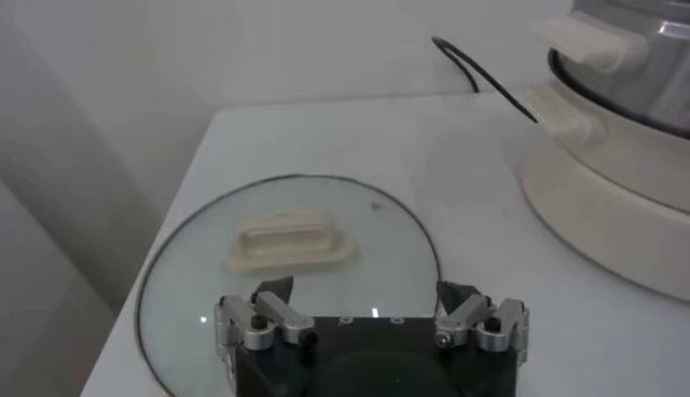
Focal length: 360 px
how far apart the white handle at (289, 240) and pixel (242, 136)
Answer in a sentence.
Answer:
From the white handle at (289, 240) to pixel (242, 136) it is 27 cm.
Depth estimate for pixel (281, 131), please. Answer in a sentence.
Answer:
From the lens, pixel (281, 131) is about 54 cm away.
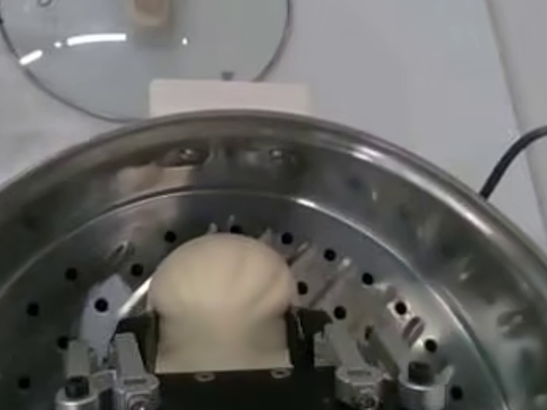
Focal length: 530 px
how far apart pixel (199, 113) and the perforated floor at (26, 377)
Answer in a sentence.
Answer:
From pixel (199, 113) to the perforated floor at (26, 377) it is 15 cm.
Depth estimate for pixel (199, 113), please. Answer in a sentence.
Answer:
From the lens, pixel (199, 113) is about 22 cm away.
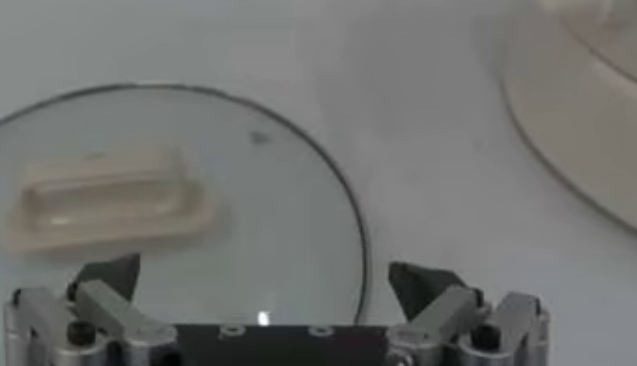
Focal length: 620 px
how far apart pixel (452, 351) and pixel (98, 129)
Answer in a sentence.
Answer:
From pixel (452, 351) to pixel (98, 129) it is 30 cm.
Depth estimate for pixel (283, 337), please. Answer in a sentence.
Answer:
From the lens, pixel (283, 337) is about 16 cm away.
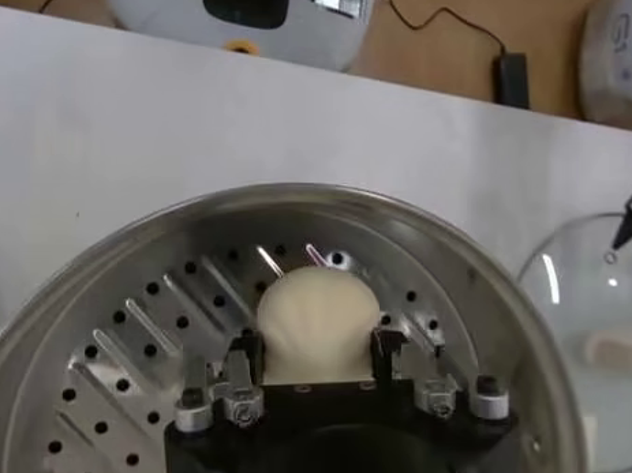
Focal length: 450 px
how far apart the steamer floor at (149, 356) and pixel (437, 334)
Answer in a sentence.
Answer:
From the steamer floor at (149, 356) to pixel (437, 334) it is 18 cm.
Depth estimate for the steamer floor at (149, 356), please. Answer in a sentence.
Answer:
From the lens, the steamer floor at (149, 356) is about 24 cm away.
